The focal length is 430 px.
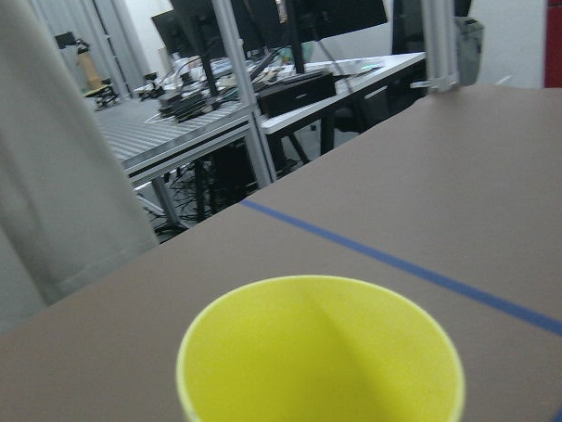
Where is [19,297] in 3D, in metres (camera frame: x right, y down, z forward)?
(-0.345, 0.114, 0.562)

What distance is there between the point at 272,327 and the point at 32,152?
21.06 inches

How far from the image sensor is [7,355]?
1.292ft

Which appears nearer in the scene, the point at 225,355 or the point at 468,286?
the point at 225,355

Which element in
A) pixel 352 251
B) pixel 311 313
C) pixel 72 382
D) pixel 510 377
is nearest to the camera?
pixel 311 313

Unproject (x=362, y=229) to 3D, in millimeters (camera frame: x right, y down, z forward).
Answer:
(80, 18, 424)

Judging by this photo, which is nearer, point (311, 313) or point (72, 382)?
point (311, 313)

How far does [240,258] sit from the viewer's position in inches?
17.41

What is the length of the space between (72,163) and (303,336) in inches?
21.23

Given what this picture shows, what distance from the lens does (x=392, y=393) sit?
139mm

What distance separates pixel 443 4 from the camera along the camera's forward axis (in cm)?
72.0

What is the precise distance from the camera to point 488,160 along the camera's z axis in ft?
1.593

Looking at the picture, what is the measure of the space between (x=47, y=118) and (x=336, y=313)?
0.539 metres

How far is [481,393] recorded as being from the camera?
0.235 metres

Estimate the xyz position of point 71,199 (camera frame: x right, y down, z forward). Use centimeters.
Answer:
(-29.3, -1.6, 60.1)

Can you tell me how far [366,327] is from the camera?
0.474 ft

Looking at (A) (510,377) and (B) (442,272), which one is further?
(B) (442,272)

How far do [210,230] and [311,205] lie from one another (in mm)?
126

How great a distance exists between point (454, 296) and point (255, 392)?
0.690 feet

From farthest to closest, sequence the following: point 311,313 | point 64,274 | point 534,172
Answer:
1. point 64,274
2. point 534,172
3. point 311,313

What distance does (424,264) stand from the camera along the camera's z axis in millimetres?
350

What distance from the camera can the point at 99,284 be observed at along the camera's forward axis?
0.475m

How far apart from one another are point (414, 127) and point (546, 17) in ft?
1.009
